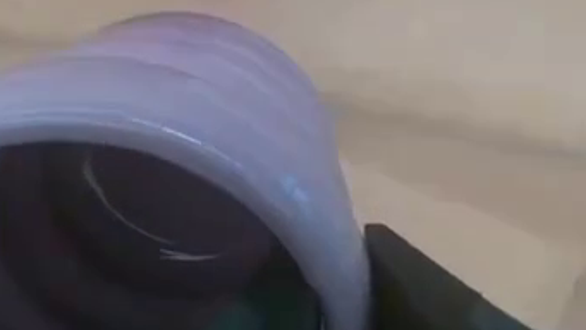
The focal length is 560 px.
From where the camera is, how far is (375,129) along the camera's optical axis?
0.967ft

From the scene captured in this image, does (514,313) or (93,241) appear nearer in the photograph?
(93,241)

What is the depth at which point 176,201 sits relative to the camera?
0.506 ft

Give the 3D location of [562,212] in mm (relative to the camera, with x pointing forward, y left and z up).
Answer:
(298, -145, -25)

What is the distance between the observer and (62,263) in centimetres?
14.3

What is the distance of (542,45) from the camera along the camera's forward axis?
241 millimetres

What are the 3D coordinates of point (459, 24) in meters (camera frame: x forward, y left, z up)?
(0.241, -0.073, 0.061)

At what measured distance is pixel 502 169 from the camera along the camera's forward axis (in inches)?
11.63

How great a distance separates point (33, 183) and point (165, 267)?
0.136 ft

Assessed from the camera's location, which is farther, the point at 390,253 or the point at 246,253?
the point at 246,253

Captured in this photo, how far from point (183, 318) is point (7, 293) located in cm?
4.3

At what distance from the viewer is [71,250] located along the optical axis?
0.479ft

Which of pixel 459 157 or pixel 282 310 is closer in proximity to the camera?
pixel 282 310

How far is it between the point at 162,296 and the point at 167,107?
81mm

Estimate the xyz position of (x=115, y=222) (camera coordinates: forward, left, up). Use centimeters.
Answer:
(15.5, 4.9, -1.6)

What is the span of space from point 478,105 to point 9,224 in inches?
7.53

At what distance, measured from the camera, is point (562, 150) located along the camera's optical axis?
29.3 centimetres

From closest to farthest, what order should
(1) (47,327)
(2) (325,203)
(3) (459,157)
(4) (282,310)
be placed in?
1. (4) (282,310)
2. (2) (325,203)
3. (1) (47,327)
4. (3) (459,157)

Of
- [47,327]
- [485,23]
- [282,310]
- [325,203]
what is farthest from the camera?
[485,23]

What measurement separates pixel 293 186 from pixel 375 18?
176 mm

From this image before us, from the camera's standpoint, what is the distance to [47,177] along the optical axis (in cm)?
14.7

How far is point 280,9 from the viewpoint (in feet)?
0.798

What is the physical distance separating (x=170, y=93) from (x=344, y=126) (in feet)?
0.692
